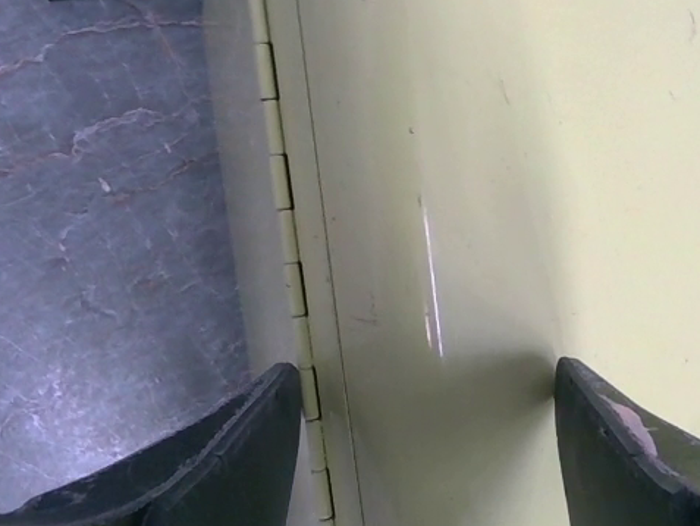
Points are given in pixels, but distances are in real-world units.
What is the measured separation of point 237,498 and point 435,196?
75 millimetres

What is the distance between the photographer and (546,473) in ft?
0.472

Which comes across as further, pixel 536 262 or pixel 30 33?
pixel 30 33

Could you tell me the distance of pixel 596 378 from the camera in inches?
4.65

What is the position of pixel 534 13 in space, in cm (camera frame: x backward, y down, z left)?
(-14.8, -5.9, -4.4)

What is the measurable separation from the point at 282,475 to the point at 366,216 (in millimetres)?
57

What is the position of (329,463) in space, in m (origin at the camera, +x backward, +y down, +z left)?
(-0.151, 0.048, 0.005)

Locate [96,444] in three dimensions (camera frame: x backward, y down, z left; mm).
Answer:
(-304, 83, 115)

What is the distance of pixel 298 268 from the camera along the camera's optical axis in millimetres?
152

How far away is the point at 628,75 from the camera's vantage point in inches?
6.20

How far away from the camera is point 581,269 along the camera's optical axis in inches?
5.93

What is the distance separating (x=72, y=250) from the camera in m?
0.301

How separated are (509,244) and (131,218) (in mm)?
212

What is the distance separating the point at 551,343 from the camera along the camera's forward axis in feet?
0.483

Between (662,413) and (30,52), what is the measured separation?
0.290 metres

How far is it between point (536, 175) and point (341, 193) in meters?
0.046

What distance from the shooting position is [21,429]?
0.296m

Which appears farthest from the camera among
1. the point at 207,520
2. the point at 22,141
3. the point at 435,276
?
the point at 22,141

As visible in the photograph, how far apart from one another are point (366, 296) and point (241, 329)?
186 mm

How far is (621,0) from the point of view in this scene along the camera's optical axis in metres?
0.156

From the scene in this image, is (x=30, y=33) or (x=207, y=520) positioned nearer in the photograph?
(x=207, y=520)

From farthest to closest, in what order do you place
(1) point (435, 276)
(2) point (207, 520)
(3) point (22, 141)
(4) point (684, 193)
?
(3) point (22, 141), (4) point (684, 193), (1) point (435, 276), (2) point (207, 520)

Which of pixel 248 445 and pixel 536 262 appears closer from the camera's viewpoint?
pixel 248 445
